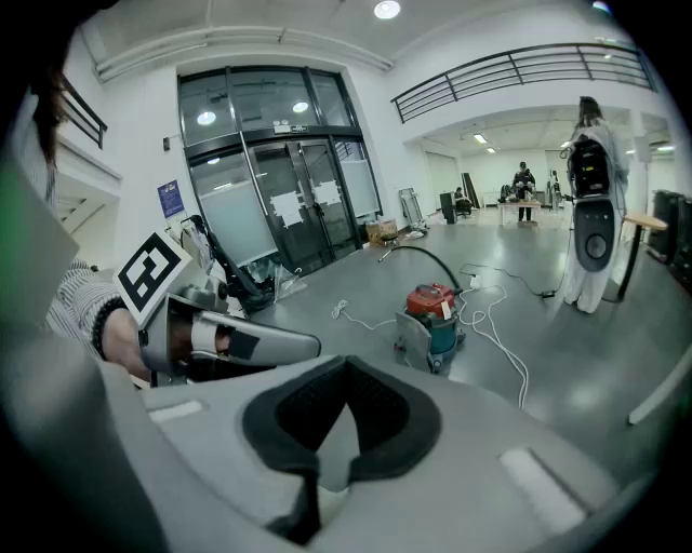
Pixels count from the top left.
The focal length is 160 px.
Q1. Can the camera see the vacuum cleaner right now?
A1. Yes.

